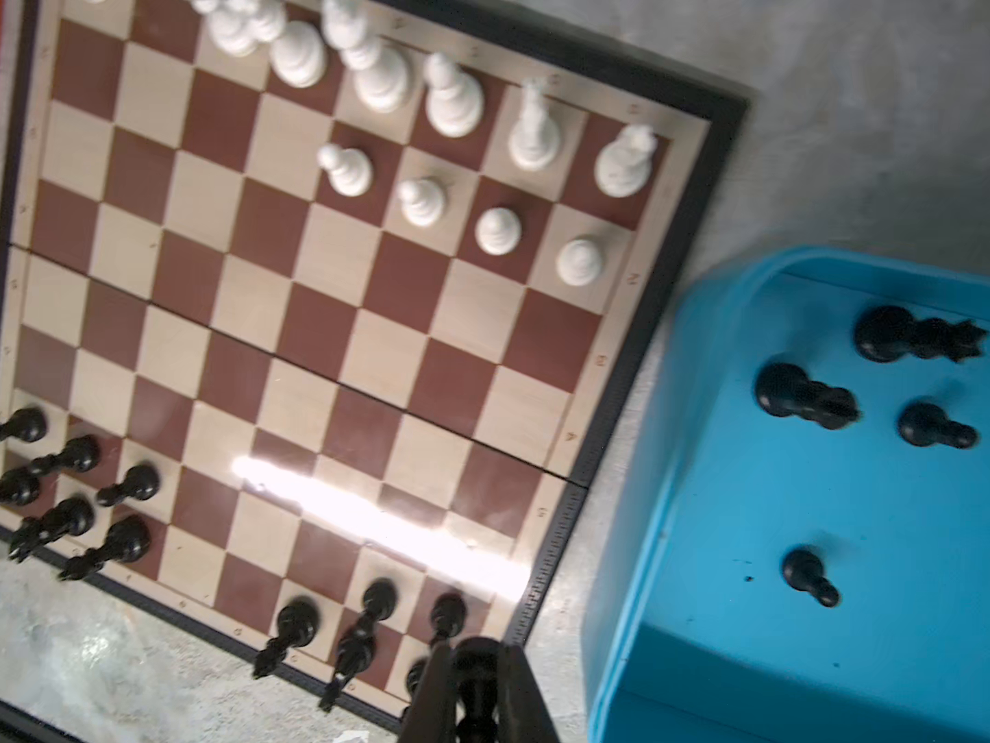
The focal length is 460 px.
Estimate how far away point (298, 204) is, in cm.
18.9
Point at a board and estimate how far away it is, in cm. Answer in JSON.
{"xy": [297, 321], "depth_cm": 19.7}
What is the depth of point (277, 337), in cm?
19.9
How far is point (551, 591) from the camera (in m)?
0.215
